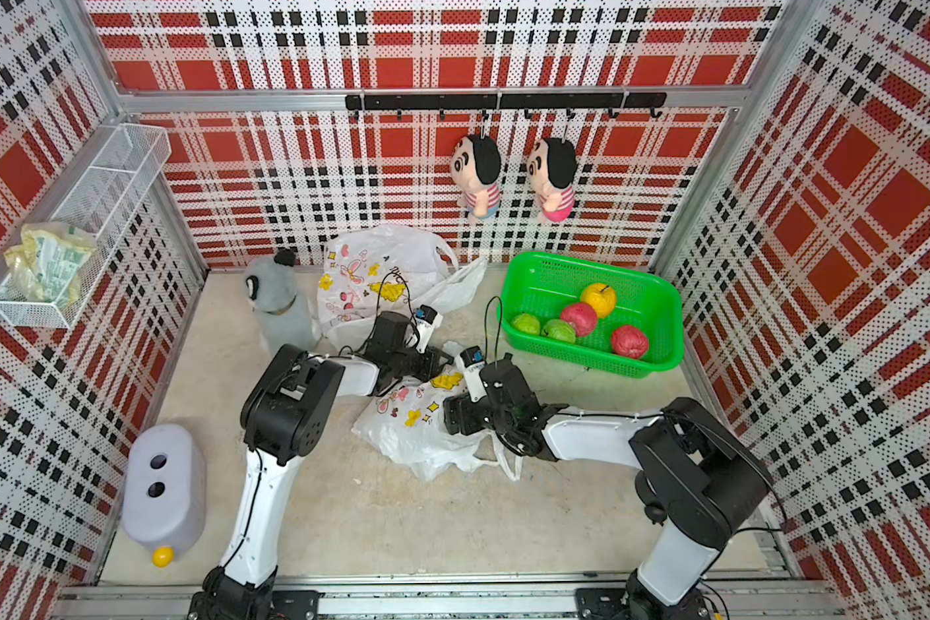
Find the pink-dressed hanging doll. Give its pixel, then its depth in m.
(552, 165), 0.940 m
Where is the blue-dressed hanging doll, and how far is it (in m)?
(476, 161), 0.925 m
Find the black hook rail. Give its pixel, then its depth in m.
(611, 103), 0.903 m
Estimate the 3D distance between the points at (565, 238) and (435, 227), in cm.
33.4
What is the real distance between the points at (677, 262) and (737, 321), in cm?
25.8
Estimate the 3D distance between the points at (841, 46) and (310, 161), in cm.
93.4
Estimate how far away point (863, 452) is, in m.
0.719
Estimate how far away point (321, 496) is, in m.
0.875
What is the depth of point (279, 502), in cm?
63.7
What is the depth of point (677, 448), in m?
0.539
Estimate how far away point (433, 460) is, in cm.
82.0
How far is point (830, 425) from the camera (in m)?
0.772
